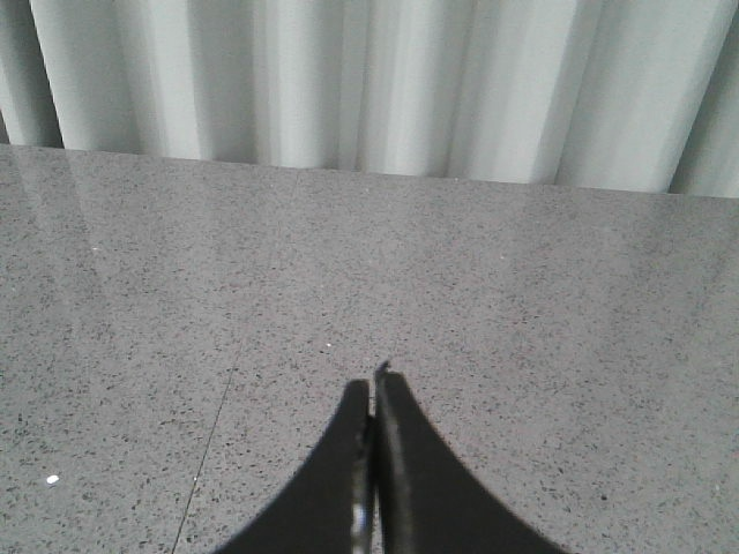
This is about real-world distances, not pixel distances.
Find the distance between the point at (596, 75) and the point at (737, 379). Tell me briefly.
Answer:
Best guess: 14.6 in.
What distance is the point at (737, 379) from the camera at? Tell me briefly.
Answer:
Maybe 16.8 in.
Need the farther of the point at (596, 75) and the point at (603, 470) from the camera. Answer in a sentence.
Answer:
The point at (596, 75) is the more distant one.
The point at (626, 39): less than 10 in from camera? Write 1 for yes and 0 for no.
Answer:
0
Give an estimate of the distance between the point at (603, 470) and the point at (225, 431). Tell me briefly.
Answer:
Approximately 9.2 in.
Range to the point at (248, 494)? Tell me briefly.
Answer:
Looks like 12.7 in.
